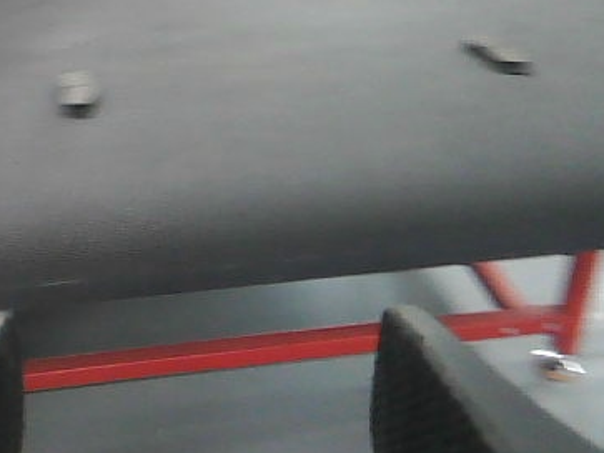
Does the spot at pixel column 35, row 214 or the spot at pixel column 200, row 100 sit farther from the camera? Format: JSON
Answer:
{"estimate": "spot at pixel column 200, row 100"}
So how far away from us is the spot at pixel column 60, row 335 in this picture, in m? Roughly is fine. Format: JSON
Answer:
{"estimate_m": 1.64}
For the spot at pixel column 242, row 209 and the spot at pixel column 85, row 348, whose distance to the camera is larger? Format: JSON
Answer:
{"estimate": "spot at pixel column 85, row 348"}
The spot at pixel column 242, row 209 and the spot at pixel column 440, row 442: distance, in m? Roughly is fine. Format: JSON
Answer:
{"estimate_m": 0.59}
Assess if the spot at pixel column 440, row 442 is at a larger distance from the camera than the spot at pixel column 298, row 142. Format: JSON
Answer:
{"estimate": false}
